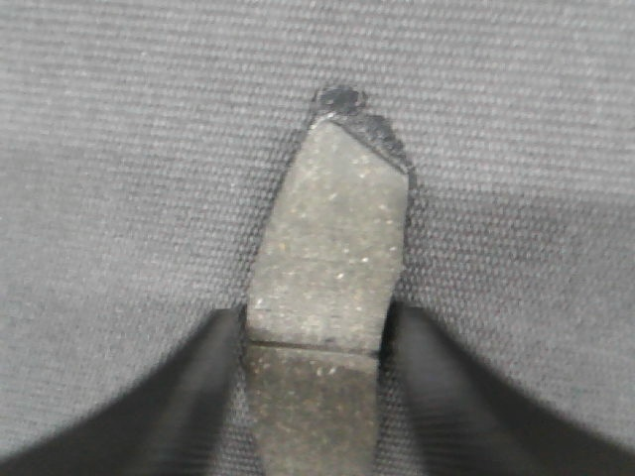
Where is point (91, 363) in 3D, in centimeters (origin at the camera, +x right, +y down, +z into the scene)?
(-6.8, 4.3, 15.0)

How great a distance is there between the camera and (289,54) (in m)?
0.12

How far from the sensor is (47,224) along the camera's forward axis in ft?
0.46

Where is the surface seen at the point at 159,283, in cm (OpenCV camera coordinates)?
(-4.5, 1.7, 14.1)

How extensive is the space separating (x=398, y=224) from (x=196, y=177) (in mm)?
57

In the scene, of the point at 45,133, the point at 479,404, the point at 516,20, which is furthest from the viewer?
the point at 45,133

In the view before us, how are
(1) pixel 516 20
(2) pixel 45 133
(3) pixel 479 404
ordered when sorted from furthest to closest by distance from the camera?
(2) pixel 45 133 > (1) pixel 516 20 > (3) pixel 479 404

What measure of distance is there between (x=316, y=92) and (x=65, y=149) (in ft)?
0.23

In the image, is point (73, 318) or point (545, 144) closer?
point (545, 144)

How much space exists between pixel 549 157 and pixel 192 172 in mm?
90

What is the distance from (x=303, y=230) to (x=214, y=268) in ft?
0.13

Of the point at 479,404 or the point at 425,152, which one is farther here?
the point at 425,152

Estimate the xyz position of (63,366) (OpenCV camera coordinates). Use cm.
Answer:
(-7.7, 4.4, 15.2)

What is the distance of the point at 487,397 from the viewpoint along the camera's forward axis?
0.07 metres

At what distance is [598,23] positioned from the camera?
0.11m

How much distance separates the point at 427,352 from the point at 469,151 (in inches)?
2.14

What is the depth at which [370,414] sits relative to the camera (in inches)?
4.58

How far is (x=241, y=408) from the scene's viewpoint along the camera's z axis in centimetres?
13.4

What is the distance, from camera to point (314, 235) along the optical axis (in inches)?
4.41

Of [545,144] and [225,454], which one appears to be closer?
[545,144]

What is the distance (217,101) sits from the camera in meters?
0.13

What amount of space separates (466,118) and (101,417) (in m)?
0.10

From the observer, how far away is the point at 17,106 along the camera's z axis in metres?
0.13
